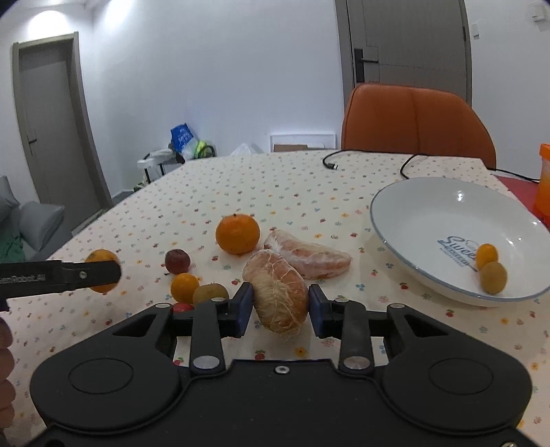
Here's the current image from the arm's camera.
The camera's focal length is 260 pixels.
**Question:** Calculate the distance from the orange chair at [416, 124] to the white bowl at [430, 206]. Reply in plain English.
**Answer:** 48.3 cm or so.

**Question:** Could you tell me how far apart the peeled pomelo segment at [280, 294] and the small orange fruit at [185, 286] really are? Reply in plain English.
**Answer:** About 10.5 cm.

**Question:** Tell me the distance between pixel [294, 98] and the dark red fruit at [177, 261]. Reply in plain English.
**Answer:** That's roughly 163.7 cm.

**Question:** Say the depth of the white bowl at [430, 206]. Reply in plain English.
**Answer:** About 26.2 cm from the camera.

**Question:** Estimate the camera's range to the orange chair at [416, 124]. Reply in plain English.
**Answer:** Depth: 61.0 cm.

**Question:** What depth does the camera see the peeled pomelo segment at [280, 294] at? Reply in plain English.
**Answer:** Approximately 12.2 cm.

